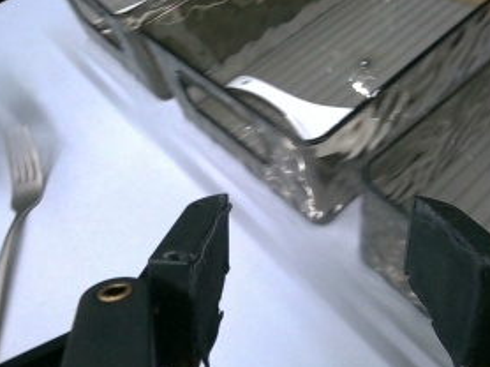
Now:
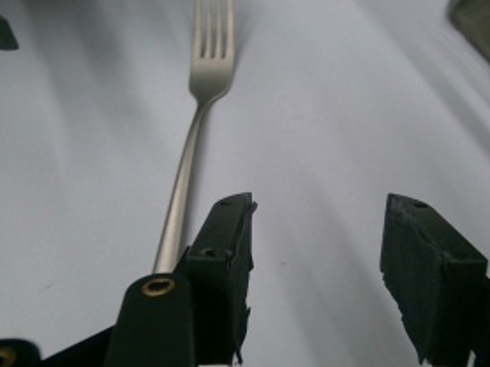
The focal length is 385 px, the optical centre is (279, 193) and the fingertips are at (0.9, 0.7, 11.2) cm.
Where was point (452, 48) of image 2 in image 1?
[196, 140]
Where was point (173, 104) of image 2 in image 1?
out of view
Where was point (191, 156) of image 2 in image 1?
[8, 253]
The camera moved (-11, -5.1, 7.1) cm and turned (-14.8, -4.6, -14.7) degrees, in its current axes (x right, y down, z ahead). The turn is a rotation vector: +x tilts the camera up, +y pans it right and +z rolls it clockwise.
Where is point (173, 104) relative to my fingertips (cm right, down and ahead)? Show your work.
Same point in image 1: out of view, so can't triangulate
Estimated depth ≈ 20.0 cm
Right of the camera = (x - centre x) · depth / focal length = (173 - 279) · 20.0 / 385 = -5.5 cm
Down from the camera = (y - centre y) · depth / focal length = (104 - 193) · 20.0 / 385 = -4.6 cm
From the fingertips = (right, down, depth) - fingertips = (-5.5, -4.6, 20.0) - (0.9, 0.7, 11.2) = (-6.4, -5.3, 8.8) cm
Between the fingers? no
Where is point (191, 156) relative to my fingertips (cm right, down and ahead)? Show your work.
Same point in image 1: (8, 253)
Lens distortion: small
Without the rotation = (8, 253) rotated by (14.8, 4.6, 14.7) degrees = (54, 89)
Disparity in x = 54 - 191 = -137 px
Pixels from centre = 54 - 279 = -225 px
Depth = (focal length · move right - pixels from centre · move ahead) / disparity = (385 · (-11) - (-225) · 7.1) / (-137) = (-4235 - (-1597.5)) / (-137) = -2637.5 / (-137) = 19.3 cm
Right of the camera = (x - centre x) · depth / focal length = (191 - 279) · 19.3 / 385 = -4.4 cm
Down from the camera = (y - centre y) · depth / focal length = (156 - 193) · 19.3 / 385 = -1.9 cm
From the fingertips = (right, down, depth) - fingertips = (-4.4, -1.9, 19.3) - (0.9, 0.7, 11.2) = (-5.3, -2.6, 8.1) cm
Between the fingers? no
